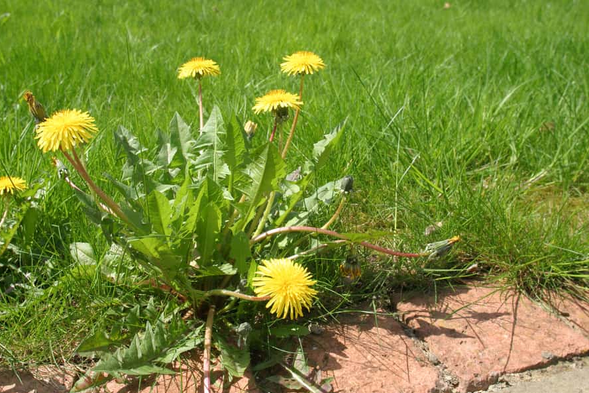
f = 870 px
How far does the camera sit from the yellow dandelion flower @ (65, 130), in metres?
0.563 m
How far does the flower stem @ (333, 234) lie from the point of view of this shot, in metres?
0.606 m
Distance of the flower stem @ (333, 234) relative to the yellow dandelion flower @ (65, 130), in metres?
0.195 m
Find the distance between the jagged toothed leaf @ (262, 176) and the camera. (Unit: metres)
0.608 m
